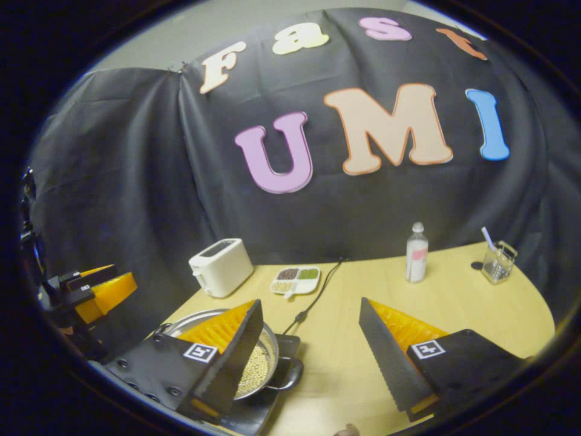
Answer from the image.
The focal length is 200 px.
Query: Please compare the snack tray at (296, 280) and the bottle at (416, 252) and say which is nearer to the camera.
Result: the bottle
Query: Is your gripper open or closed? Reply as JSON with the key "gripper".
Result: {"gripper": "open"}
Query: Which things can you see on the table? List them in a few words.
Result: Toaster, divided tray, bottle, pot, cable, small holder
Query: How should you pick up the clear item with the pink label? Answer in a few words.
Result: Grip its middle gently, keep upright
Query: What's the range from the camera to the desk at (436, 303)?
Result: 0.345 m
